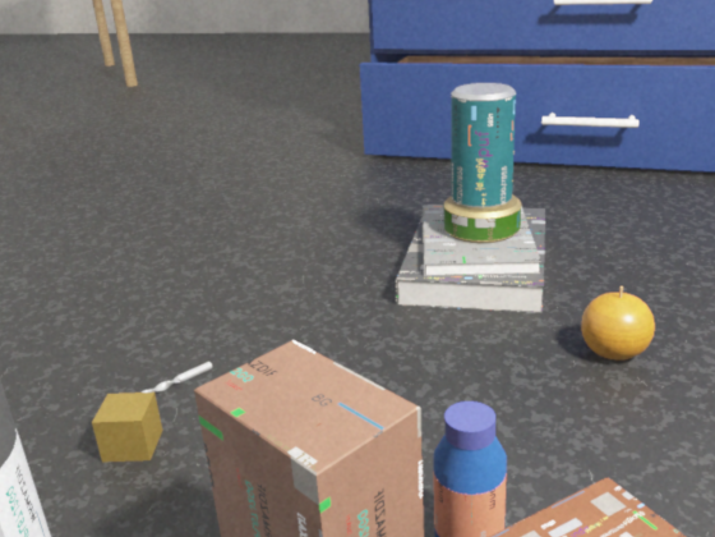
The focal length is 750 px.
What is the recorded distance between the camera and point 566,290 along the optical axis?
79.2 cm

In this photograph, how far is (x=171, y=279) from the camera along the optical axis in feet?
2.87

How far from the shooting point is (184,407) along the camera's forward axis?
640mm

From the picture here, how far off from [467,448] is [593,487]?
0.07 m

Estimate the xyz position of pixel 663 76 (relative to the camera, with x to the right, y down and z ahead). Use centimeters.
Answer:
(43.1, -27.1, 105.3)

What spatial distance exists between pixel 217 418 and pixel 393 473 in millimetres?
91

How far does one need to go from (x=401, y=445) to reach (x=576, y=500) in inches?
4.72

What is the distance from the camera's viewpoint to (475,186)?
2.589 feet

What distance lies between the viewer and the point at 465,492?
438 millimetres

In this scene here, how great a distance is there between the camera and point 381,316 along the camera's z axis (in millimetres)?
765

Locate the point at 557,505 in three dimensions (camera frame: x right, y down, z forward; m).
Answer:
(0.109, 0.129, 0.402)

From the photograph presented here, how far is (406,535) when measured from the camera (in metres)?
0.38

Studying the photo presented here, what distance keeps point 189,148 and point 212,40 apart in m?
1.42

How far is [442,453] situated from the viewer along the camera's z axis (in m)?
0.45
